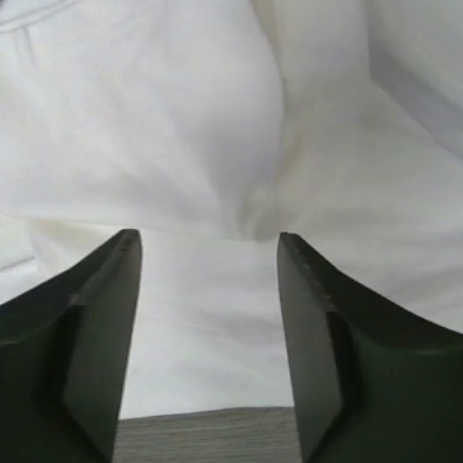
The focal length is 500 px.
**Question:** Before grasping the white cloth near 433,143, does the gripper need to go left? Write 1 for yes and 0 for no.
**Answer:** 0

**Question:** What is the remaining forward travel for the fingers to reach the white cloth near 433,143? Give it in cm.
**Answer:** About 4.0 centimeters.

